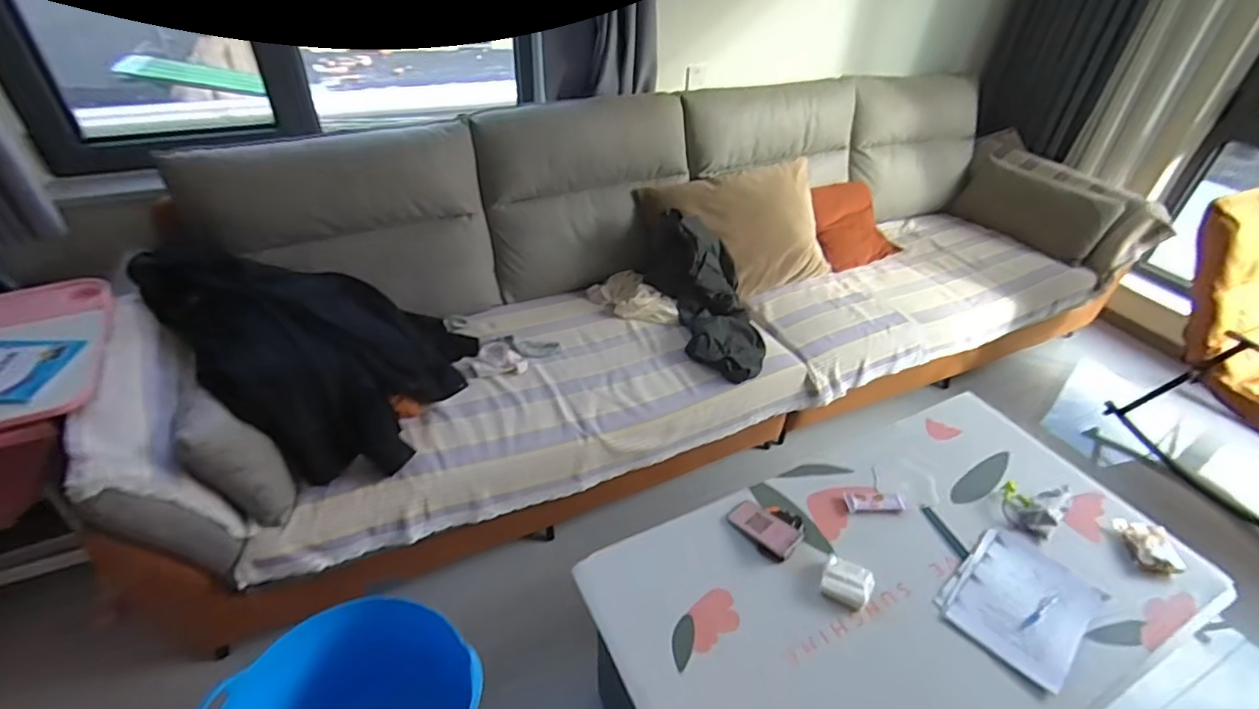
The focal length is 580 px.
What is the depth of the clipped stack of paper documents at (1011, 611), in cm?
129.1
